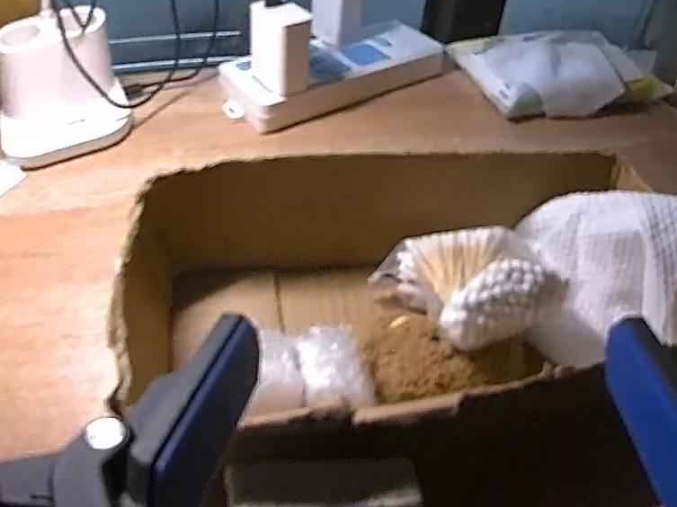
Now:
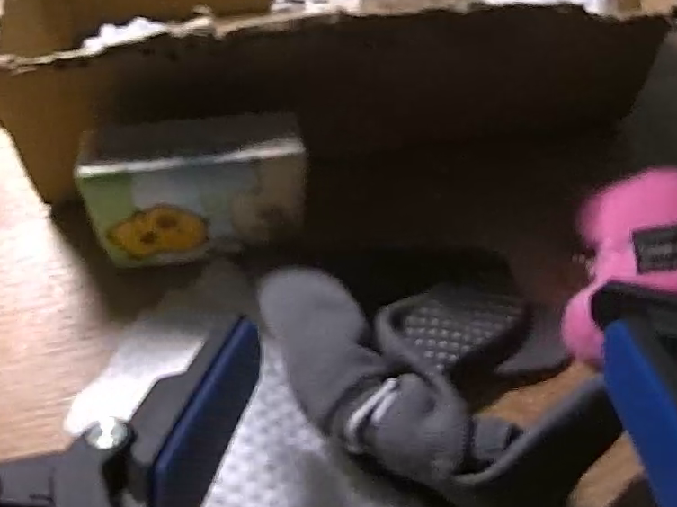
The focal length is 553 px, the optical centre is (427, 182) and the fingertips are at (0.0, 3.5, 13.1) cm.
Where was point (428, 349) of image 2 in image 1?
out of view
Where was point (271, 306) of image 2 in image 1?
out of view
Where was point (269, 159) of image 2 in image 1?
out of view
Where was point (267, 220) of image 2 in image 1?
out of view
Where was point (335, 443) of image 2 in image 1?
out of view
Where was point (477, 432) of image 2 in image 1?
out of view
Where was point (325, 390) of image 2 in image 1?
out of view
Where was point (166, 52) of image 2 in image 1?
[309, 427]
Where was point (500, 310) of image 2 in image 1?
out of view
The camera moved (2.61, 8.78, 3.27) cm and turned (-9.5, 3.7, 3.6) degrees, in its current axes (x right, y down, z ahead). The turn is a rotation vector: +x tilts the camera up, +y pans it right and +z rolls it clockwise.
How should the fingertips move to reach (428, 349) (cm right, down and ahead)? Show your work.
In image 1: out of view, so can't triangulate
Depth ≈ 14.9 cm
Right of the camera ≈ 0.0 cm
Down from the camera ≈ 4.7 cm
Offset = (right, down, depth) - fingertips = (0.0, 4.7, 14.9) - (0.0, 3.5, 13.1) = (0.0, 1.2, 1.8) cm
Would closing now pinch that exact spot? maybe
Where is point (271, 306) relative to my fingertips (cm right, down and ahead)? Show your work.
In image 1: out of view, so can't triangulate
Depth ≈ 13.7 cm
Right of the camera ≈ -4.0 cm
Down from the camera ≈ 3.2 cm
Offset = (right, down, depth) - fingertips = (-4.0, 3.2, 13.7) - (0.0, 3.5, 13.1) = (-4.0, -0.3, 0.6) cm
Would closing now pinch that exact spot? maybe
